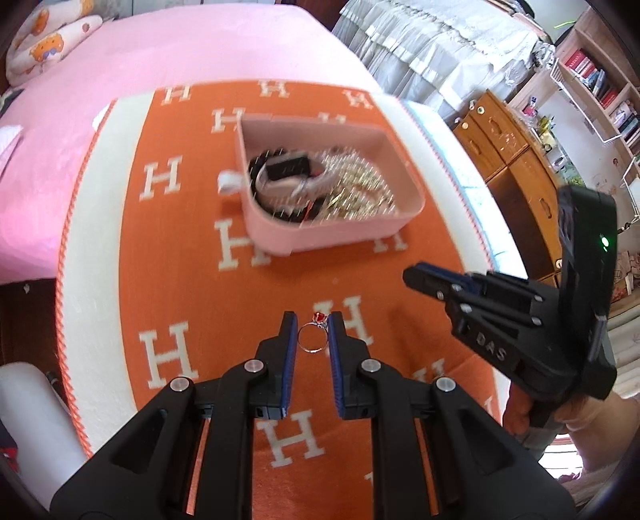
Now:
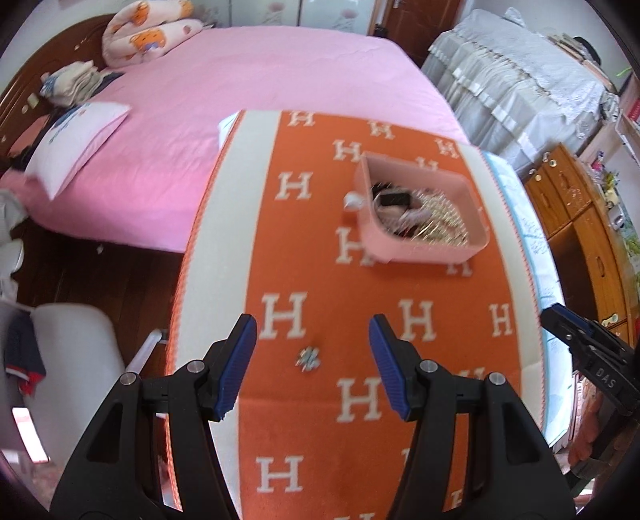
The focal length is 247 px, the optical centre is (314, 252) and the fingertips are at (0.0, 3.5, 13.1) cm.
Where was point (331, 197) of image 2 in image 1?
[205, 182]
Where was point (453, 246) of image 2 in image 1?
[377, 216]
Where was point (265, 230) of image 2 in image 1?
[129, 245]
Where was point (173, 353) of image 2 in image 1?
[78, 418]
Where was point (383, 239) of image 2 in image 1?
[271, 226]
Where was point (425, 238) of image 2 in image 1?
[336, 212]
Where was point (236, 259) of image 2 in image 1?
[104, 292]
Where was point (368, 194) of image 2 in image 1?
[245, 169]
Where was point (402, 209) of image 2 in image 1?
[300, 179]
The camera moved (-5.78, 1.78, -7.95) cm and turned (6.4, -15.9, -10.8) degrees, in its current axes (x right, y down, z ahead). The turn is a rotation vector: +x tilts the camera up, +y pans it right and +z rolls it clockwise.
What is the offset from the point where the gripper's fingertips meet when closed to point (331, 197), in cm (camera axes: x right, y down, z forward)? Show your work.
Match in image 1: (205, 182)
Lens distortion: too large to triangulate
Estimated depth ~ 35.9 cm
Right of the camera ~ 2.5 cm
Down from the camera ~ -8.3 cm
Offset = (right, down, depth) - fingertips = (2.5, -8.3, 35.9) - (0.0, 3.5, 13.1) = (2.5, -11.8, 22.8) cm
Would the fingertips close on that exact spot? no
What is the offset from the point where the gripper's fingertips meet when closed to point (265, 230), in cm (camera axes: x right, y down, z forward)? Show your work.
Match in image 1: (129, 245)
Lens distortion: too large to triangulate
Estimated depth ~ 32.0 cm
Right of the camera ~ -6.5 cm
Down from the camera ~ -3.0 cm
Offset = (right, down, depth) - fingertips = (-6.5, -3.0, 32.0) - (0.0, 3.5, 13.1) = (-6.5, -6.5, 18.9) cm
Would the fingertips close on that exact spot? no
